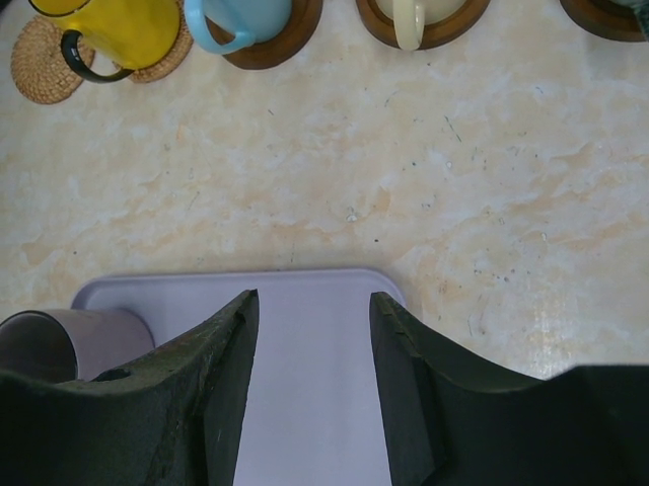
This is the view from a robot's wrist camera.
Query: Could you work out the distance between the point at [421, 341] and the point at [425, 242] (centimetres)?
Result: 21.1cm
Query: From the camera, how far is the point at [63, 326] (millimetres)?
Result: 270mm
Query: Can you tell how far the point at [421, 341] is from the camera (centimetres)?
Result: 9.5cm
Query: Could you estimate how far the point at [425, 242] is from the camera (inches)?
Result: 11.7in
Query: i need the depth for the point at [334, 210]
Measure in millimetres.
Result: 319mm
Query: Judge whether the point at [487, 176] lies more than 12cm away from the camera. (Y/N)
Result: Y
